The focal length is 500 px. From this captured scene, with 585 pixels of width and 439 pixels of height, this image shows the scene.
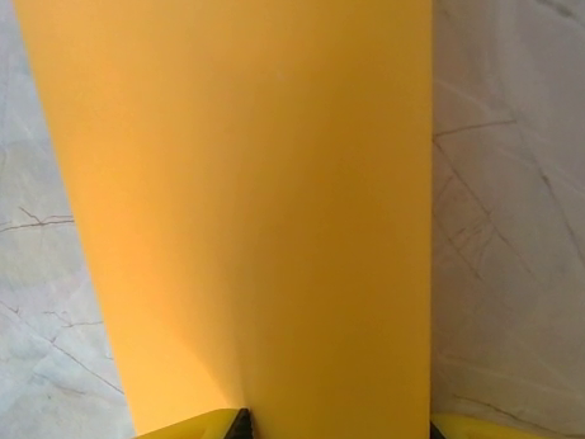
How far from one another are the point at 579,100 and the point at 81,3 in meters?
0.080

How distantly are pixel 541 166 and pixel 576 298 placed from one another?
0.019 m

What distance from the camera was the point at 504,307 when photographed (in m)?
0.072

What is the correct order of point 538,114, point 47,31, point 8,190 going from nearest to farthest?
point 538,114
point 47,31
point 8,190

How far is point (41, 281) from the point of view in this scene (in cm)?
13.6

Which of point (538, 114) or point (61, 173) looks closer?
point (538, 114)

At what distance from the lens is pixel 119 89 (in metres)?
0.091

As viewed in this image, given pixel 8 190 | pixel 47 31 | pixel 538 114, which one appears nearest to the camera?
pixel 538 114

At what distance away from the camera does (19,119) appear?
4.53 inches

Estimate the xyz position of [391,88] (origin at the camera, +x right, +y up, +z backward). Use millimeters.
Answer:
(13, 16, -63)

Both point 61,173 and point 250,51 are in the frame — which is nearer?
point 250,51

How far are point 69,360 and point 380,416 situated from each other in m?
0.104

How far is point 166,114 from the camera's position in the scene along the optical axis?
0.085 meters

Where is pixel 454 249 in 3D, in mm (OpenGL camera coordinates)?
(24, -4, -73)

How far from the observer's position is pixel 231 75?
0.243ft

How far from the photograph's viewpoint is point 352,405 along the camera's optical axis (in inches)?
3.02

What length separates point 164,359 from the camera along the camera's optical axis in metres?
0.115

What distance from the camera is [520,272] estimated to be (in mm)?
69

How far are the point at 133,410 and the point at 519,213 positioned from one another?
0.113 metres

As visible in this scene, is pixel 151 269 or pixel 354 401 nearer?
pixel 354 401

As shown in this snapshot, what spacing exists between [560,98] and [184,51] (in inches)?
2.11

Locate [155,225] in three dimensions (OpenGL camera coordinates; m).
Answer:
(-0.026, -0.001, -0.098)

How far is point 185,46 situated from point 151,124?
1.7 centimetres
